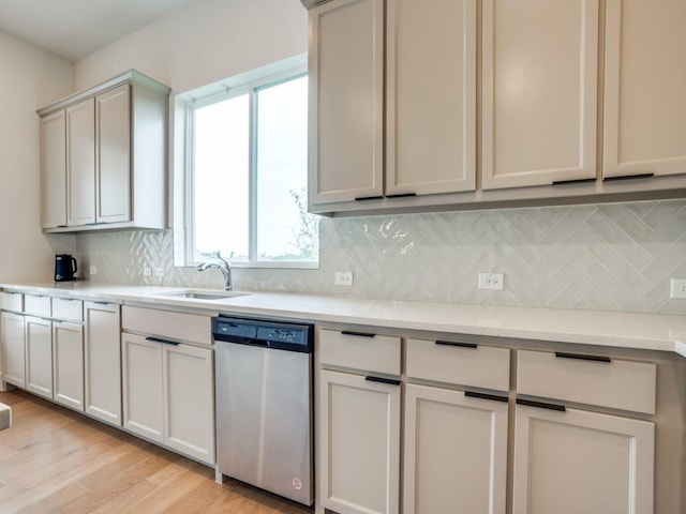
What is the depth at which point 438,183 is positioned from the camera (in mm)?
1654

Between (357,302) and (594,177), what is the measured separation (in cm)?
120

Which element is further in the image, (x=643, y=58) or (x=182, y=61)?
(x=182, y=61)

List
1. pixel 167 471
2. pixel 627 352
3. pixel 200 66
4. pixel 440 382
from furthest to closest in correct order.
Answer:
pixel 200 66 > pixel 167 471 > pixel 440 382 > pixel 627 352

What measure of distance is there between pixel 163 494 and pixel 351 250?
1.64m

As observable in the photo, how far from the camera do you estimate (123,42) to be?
3.31 meters

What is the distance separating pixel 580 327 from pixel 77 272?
14.4 feet

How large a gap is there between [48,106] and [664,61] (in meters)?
4.47

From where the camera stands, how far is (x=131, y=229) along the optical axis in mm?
3182

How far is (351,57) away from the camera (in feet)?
6.03

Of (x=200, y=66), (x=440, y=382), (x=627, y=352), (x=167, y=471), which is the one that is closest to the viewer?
(x=627, y=352)

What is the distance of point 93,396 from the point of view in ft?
8.09

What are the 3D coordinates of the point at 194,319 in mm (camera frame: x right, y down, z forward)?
(-815, 344, 1946)

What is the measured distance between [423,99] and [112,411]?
2698mm

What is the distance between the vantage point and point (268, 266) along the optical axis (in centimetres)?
256

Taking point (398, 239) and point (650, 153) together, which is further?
point (398, 239)

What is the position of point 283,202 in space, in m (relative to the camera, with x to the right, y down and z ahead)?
(-0.43, -0.40, 2.59)

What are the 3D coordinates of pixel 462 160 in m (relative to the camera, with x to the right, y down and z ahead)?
(0.54, -0.44, 1.60)

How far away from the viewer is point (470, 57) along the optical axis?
1.56m

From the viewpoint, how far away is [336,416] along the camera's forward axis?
1577mm

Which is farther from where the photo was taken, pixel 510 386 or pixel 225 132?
pixel 225 132

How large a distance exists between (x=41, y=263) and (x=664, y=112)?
472 centimetres

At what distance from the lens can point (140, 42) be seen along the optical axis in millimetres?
3180
